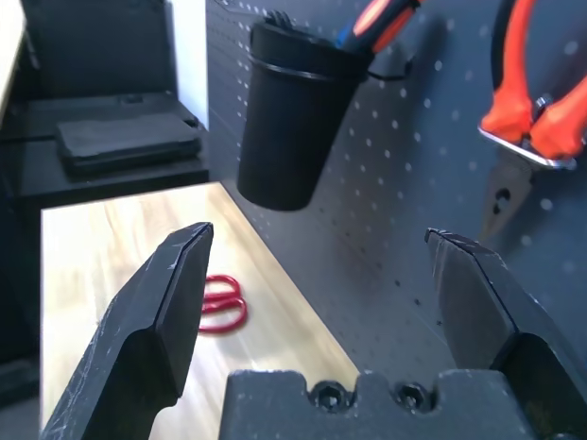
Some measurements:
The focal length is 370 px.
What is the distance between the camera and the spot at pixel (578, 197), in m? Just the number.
0.186
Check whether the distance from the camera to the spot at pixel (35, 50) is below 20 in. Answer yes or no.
No.
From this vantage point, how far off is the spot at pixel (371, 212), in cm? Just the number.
33.4
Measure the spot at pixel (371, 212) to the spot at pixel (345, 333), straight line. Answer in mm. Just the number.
149
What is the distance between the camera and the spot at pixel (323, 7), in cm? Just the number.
33.3
